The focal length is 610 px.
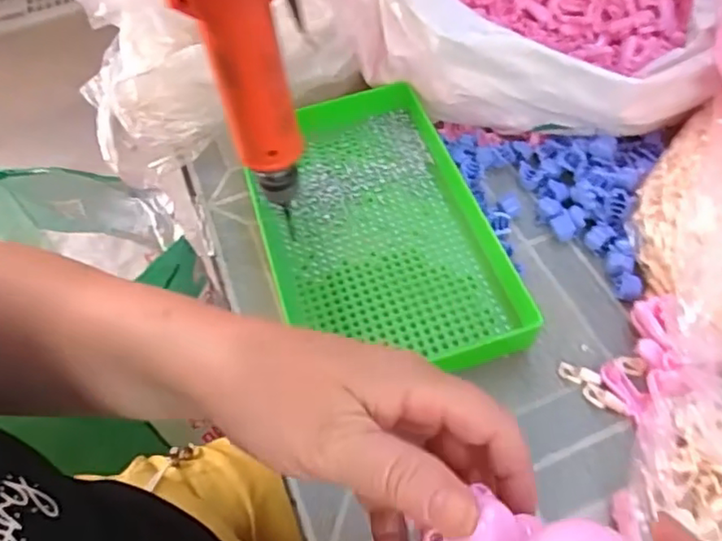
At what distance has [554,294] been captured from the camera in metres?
0.419

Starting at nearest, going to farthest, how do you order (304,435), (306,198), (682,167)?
1. (304,435)
2. (682,167)
3. (306,198)

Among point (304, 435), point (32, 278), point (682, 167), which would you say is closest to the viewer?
point (304, 435)

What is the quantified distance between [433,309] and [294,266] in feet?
0.339

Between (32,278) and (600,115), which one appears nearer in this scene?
(32,278)

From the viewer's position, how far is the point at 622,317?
0.403 meters

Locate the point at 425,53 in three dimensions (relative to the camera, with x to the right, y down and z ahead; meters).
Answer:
(0.050, -0.168, 0.461)

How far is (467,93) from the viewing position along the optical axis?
46.3cm

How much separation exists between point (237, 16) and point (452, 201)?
0.806ft

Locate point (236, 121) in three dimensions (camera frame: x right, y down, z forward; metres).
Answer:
(-0.060, -0.073, 0.293)

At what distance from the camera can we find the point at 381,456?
224mm

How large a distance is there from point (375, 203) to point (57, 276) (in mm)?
224

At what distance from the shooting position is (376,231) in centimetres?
44.6

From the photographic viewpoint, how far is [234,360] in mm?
247

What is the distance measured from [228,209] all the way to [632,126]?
0.317 m

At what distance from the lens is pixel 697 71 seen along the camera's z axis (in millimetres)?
426

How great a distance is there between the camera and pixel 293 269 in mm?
436

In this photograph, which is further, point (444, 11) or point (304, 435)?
point (444, 11)

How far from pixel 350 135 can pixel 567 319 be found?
0.748 feet

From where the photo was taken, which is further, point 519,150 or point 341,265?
point 519,150

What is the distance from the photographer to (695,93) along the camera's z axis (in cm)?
44.1

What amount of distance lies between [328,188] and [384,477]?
287 mm

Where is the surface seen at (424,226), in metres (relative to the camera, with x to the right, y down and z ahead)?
(0.047, -0.034, 0.446)
